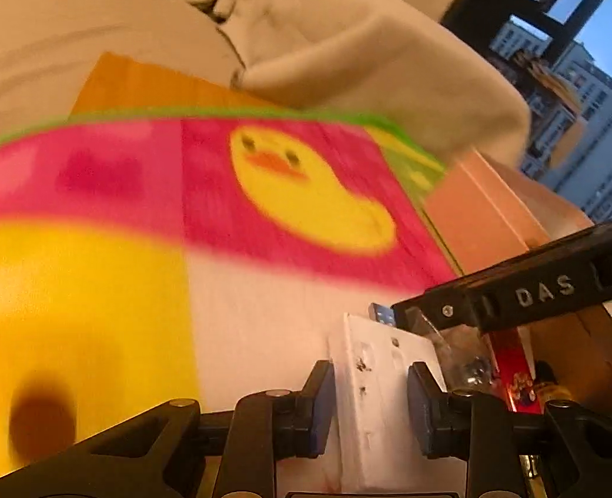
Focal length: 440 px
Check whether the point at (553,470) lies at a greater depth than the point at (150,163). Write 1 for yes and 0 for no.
0

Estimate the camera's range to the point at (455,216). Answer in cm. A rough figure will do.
About 31 centimeters.

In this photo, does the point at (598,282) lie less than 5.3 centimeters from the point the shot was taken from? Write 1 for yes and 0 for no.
0

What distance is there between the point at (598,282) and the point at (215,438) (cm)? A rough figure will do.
About 12 centimeters.

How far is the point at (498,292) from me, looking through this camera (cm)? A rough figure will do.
About 15 centimeters.

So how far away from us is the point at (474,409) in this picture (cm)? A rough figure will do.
About 9 centimeters.

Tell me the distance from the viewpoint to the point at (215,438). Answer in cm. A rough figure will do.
About 9 centimeters.

